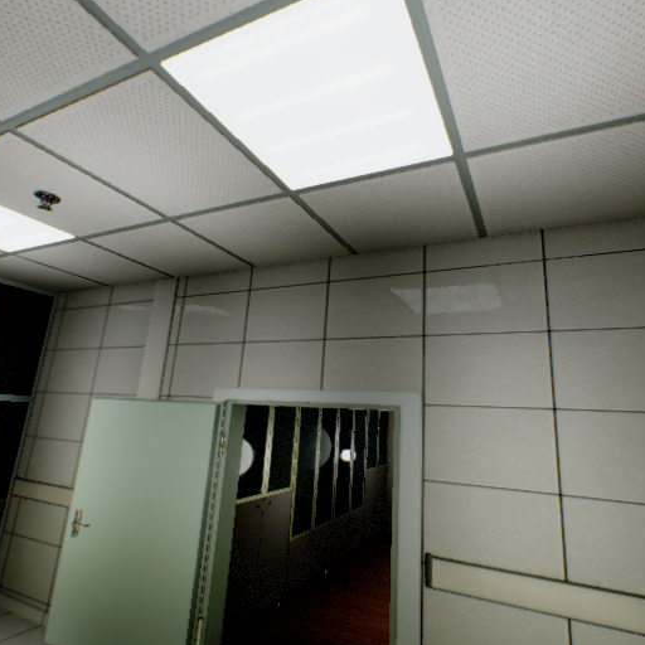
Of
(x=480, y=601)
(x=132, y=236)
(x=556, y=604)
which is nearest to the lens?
(x=556, y=604)

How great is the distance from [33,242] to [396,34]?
347cm

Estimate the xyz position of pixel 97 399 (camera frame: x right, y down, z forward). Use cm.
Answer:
(-214, 74, 405)

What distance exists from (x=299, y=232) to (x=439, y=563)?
2371 mm

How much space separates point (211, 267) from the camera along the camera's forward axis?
3.85 metres

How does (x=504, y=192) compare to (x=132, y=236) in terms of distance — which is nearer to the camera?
(x=504, y=192)

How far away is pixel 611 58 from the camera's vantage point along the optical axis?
1.36 m

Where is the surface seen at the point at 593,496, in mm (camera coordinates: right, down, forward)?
(1539, 986, 2191)

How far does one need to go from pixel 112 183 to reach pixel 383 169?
1629 millimetres

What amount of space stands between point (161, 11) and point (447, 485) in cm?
277

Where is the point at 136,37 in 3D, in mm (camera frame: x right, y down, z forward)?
(-666, -1033, 1493)

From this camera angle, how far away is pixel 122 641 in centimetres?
333

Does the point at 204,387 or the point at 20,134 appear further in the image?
the point at 204,387

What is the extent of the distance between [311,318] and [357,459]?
3.74 metres

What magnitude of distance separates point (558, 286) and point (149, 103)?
98.8 inches

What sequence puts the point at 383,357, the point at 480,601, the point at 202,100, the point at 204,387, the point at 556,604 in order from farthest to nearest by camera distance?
the point at 204,387, the point at 383,357, the point at 480,601, the point at 556,604, the point at 202,100

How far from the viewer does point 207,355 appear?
3.82 metres

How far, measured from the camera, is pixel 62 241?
352 cm

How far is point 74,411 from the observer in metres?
4.52

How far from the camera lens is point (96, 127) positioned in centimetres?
201

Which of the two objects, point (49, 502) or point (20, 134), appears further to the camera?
point (49, 502)

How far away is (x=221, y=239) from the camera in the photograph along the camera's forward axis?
3205 mm

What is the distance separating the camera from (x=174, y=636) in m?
3.17
